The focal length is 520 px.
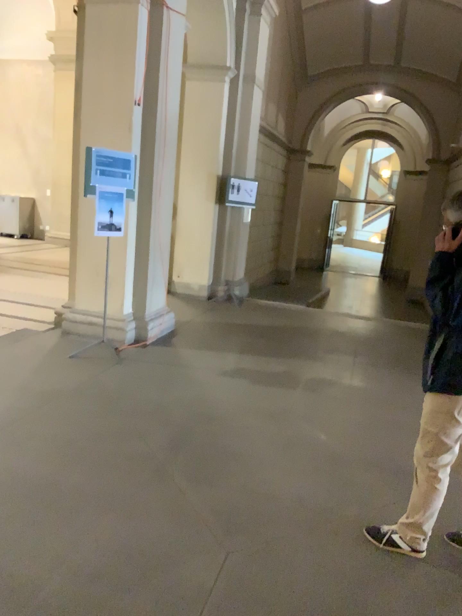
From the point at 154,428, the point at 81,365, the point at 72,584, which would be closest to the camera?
the point at 72,584

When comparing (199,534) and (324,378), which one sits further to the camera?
(324,378)

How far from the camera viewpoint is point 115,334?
4973 millimetres

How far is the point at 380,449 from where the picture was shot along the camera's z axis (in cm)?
341

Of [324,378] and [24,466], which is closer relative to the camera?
[24,466]

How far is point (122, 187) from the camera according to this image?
4520 mm

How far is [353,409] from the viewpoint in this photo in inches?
159

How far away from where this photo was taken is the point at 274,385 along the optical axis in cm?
441

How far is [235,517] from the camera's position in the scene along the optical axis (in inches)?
100

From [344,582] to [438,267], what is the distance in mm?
1375

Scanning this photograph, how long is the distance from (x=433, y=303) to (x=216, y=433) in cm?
181

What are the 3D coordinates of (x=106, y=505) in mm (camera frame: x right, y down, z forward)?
(-618, 975, 2533)

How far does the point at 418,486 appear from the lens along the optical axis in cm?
228

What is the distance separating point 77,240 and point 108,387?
1430mm

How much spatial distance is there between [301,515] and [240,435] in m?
0.88

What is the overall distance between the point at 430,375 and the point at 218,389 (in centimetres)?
224

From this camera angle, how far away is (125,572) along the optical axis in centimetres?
211

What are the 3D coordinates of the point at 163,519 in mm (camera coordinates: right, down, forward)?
(-326, 1019, 2467)

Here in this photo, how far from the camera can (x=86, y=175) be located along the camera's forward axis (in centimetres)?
431

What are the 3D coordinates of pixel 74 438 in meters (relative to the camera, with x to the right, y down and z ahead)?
(-0.96, 0.81, 3.16)

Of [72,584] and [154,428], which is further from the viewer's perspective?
[154,428]

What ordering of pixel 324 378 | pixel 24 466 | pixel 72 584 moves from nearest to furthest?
pixel 72 584, pixel 24 466, pixel 324 378

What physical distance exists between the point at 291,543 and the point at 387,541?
47cm
